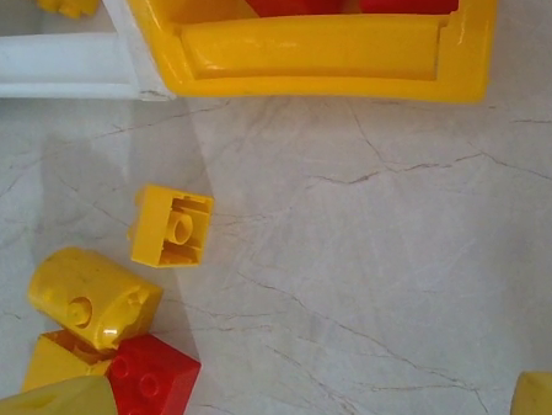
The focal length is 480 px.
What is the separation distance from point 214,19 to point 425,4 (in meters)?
0.088

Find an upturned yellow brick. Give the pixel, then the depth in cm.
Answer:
(172, 225), 19.9 cm

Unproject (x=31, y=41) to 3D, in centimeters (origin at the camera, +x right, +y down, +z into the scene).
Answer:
(-10.3, -7.0, 21.0)

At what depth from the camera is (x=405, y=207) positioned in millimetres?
185

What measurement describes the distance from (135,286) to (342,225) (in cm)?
9.4

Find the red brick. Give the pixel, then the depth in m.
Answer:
(153, 382), 0.199 m

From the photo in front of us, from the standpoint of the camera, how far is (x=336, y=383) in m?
0.190

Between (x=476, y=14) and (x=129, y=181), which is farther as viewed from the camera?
(x=129, y=181)

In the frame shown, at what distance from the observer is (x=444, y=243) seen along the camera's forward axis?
17.8cm

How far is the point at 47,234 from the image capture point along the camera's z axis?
0.258 metres

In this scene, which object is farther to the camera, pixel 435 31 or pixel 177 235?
pixel 177 235

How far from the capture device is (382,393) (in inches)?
7.17

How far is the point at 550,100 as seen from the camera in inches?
6.60

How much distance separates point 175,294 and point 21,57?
0.123m

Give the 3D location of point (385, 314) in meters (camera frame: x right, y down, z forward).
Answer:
(0.043, 0.042, 0.185)

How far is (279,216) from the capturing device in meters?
0.206

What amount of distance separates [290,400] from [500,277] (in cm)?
9.7

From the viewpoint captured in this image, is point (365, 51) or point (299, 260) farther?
point (299, 260)

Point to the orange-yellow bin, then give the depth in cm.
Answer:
[335,51], 16.0 cm

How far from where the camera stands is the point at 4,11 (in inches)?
9.77
